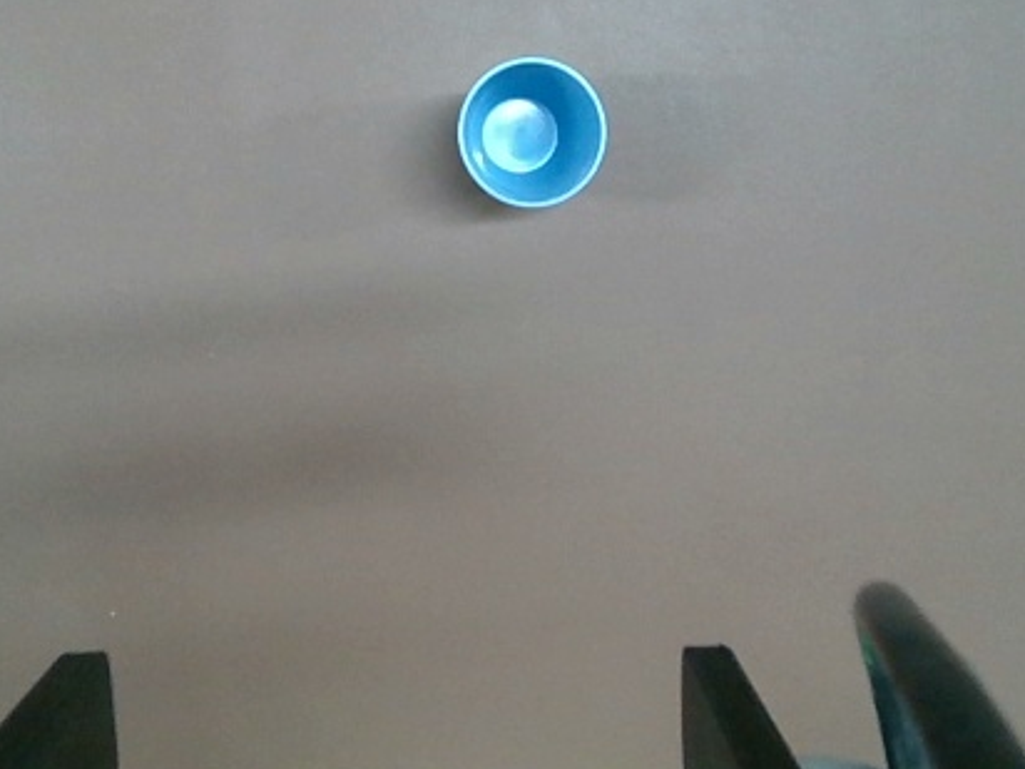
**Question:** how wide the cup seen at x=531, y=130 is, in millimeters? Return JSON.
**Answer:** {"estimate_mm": 87}

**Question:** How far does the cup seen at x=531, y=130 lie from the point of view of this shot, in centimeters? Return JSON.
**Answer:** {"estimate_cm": 60.2}

